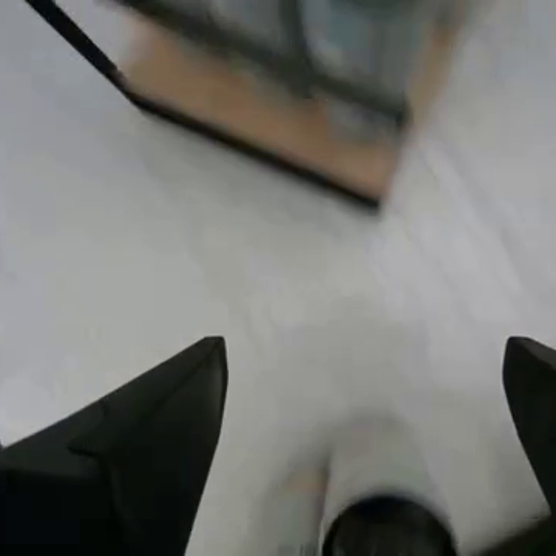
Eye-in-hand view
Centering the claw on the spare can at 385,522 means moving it 1.4 cm right and 11.5 cm down.
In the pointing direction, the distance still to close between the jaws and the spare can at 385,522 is 6.6 cm.
